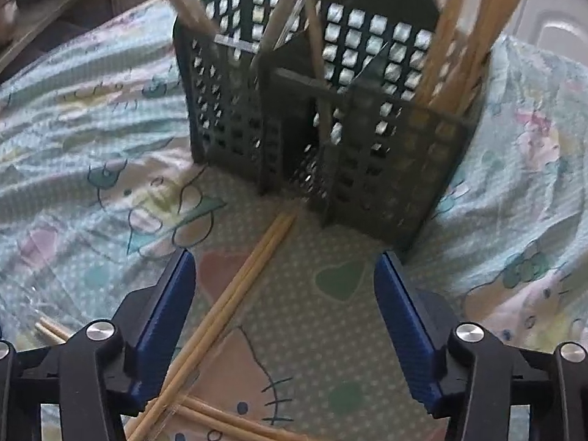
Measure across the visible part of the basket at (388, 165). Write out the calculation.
Physical size ≈ 13.5 cm
Opposite edges: (278, 189), (356, 0)
Apparent size = √((356 − 278)² + (189 − 0)²) = 204 px
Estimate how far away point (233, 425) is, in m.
0.148
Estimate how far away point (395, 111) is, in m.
0.172
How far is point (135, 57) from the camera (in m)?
0.388
